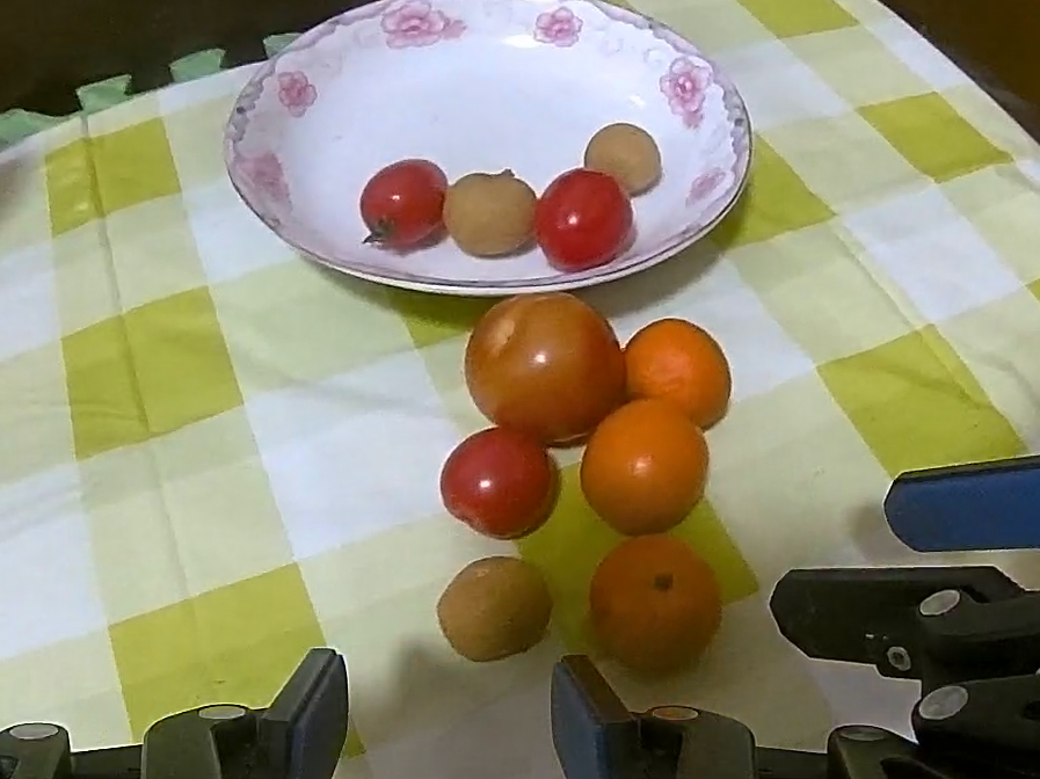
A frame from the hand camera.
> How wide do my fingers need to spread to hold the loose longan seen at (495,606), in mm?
28 millimeters
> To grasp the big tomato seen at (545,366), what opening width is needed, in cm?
4.4 centimeters
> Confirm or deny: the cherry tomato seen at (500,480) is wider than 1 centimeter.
Yes
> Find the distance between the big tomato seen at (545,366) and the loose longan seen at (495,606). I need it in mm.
64 millimeters
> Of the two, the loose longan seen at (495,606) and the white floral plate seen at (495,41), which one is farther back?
The white floral plate
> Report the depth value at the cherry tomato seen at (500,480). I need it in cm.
22.4 centimeters
